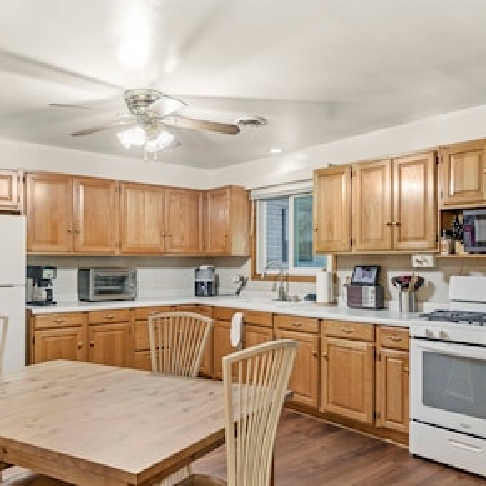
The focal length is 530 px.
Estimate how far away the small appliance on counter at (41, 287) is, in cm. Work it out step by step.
Opposite edges: (41, 265), (41, 305)
Physical span ≈ 35.8 cm
Span in the image = 305 − 265 = 40 px
Depth = focal length × physical span ÷ span in the image = 530 × 35.8 ÷ 40 = 474.4 cm
